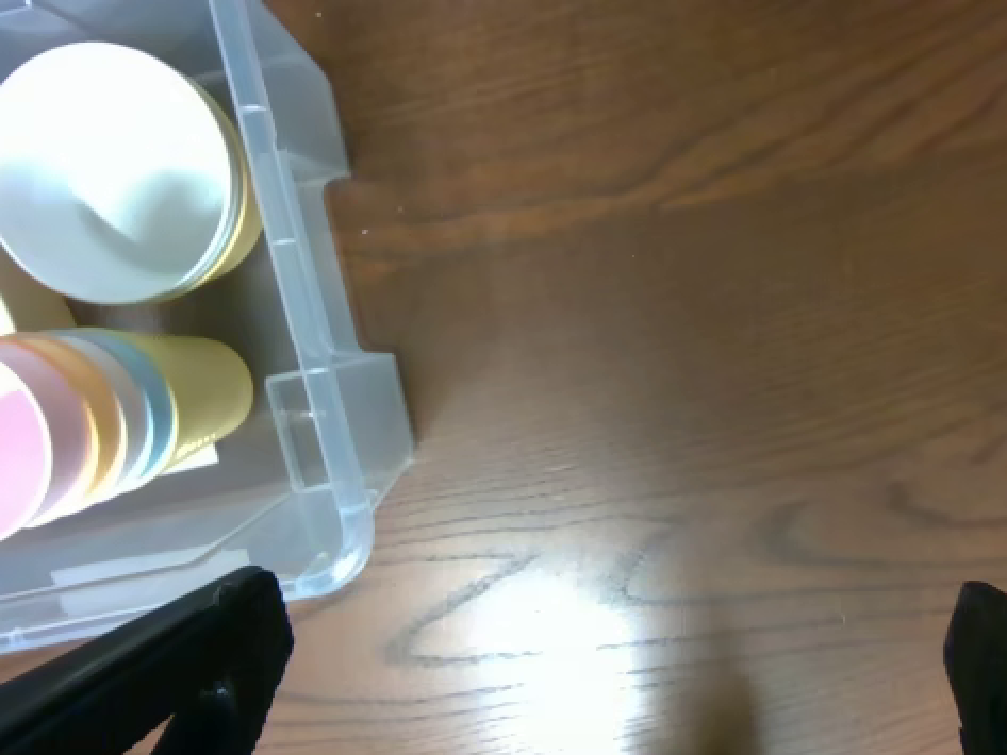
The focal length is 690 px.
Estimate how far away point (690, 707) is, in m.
0.421
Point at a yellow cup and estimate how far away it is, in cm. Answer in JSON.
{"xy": [203, 371], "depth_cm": 34.5}
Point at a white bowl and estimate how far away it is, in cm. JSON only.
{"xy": [105, 160], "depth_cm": 33.9}
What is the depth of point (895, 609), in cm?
41.0
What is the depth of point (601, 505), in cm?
40.8
